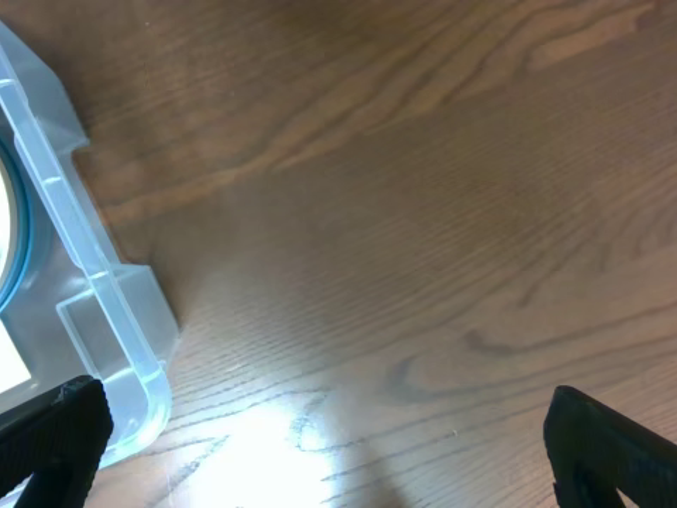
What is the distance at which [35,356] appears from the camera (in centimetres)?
33.3

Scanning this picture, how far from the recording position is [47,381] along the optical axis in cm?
33.5

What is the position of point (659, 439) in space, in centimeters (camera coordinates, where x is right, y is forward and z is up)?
(4.9, 7.1, -2.8)

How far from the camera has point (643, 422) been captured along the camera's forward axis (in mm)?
400

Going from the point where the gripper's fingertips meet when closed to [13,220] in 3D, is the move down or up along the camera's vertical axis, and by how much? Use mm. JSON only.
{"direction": "up", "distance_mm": 53}

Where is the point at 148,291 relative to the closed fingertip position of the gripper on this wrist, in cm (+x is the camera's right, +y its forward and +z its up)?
(-13.2, 22.8, 0.8)

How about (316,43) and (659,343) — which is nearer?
(316,43)

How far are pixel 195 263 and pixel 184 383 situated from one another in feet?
0.311

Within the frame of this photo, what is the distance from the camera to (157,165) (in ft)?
1.124

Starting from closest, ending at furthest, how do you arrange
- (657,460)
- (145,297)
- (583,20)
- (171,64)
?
(657,460) < (145,297) < (171,64) < (583,20)

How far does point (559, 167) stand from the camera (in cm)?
37.9

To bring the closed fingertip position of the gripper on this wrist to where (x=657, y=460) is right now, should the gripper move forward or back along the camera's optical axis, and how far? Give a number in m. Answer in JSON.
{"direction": "back", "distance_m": 0.029}

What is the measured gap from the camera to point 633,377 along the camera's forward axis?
39.7 centimetres

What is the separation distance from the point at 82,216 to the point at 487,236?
0.291 meters

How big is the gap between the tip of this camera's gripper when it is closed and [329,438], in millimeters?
298

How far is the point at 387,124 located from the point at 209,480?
0.316m

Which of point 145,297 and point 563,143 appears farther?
point 563,143

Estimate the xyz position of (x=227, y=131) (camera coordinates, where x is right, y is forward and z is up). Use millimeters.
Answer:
(-85, 347, 94)

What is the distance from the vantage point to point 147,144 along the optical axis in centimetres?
34.1

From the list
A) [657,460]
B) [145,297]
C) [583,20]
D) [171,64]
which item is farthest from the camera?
[583,20]

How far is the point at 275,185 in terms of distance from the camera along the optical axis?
353 mm

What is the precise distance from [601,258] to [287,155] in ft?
0.894

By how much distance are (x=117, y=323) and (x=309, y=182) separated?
18.5 centimetres

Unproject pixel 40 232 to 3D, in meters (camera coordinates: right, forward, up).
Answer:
(-0.217, 0.323, 0.016)

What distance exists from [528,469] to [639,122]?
304mm

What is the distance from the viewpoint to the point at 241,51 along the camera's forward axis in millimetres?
345
